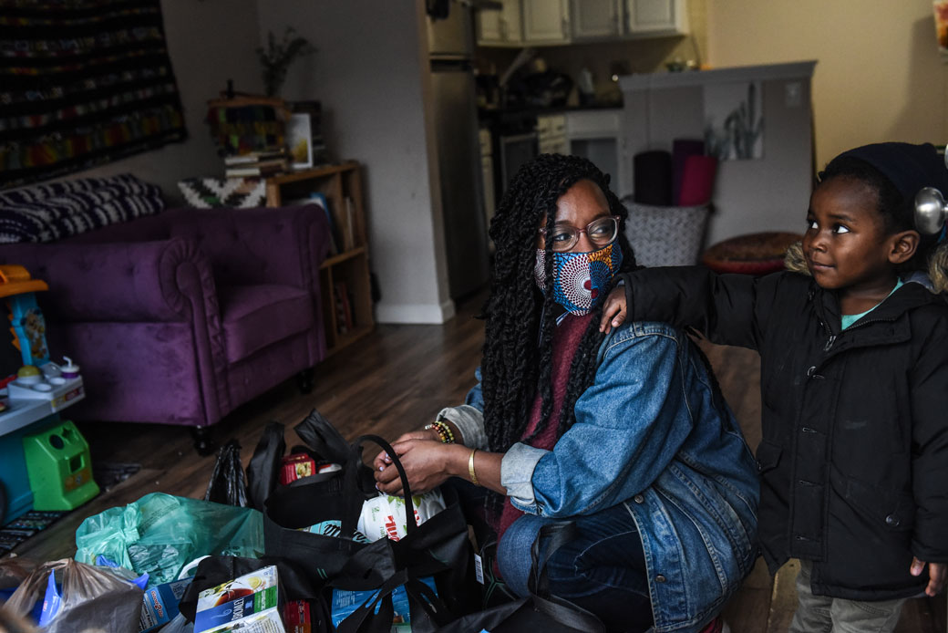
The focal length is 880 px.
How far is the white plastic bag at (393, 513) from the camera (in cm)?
163.0
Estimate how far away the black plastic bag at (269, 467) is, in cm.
184.1
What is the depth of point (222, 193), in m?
3.79
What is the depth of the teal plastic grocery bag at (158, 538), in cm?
172.8
